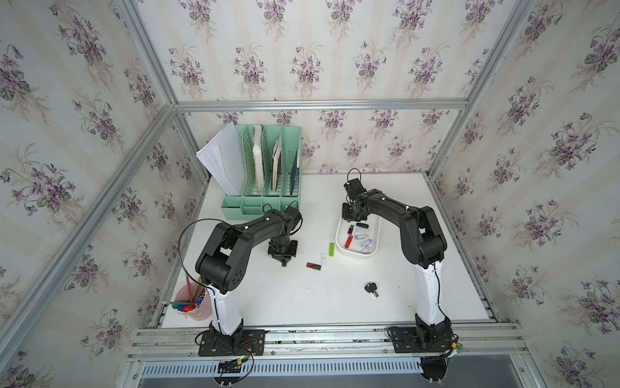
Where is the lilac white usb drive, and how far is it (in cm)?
(369, 242), 97.1 cm
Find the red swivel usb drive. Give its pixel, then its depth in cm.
(316, 266), 90.5 cm
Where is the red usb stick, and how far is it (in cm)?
(347, 244), 96.0 cm
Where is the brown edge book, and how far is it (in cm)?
(276, 159), 99.9 cm
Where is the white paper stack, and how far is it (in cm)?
(225, 156), 96.2 cm
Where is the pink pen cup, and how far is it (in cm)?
(193, 301), 77.3 cm
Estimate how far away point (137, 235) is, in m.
0.779
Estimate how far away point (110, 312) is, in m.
0.674
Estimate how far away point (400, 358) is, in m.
0.730
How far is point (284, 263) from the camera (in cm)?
90.6
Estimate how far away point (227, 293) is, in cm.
52.6
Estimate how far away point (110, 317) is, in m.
0.674
